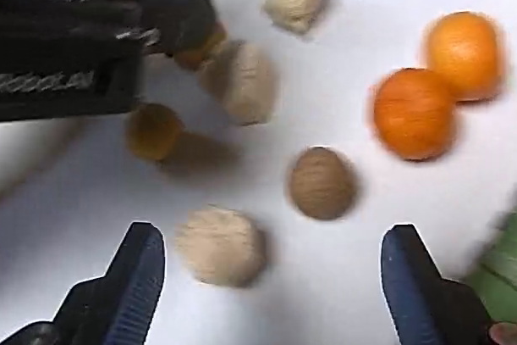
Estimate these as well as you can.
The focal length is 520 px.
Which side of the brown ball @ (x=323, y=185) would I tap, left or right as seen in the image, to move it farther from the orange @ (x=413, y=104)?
right

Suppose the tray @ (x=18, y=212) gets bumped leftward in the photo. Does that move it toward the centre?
no

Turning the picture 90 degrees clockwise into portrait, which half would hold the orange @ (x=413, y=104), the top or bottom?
bottom

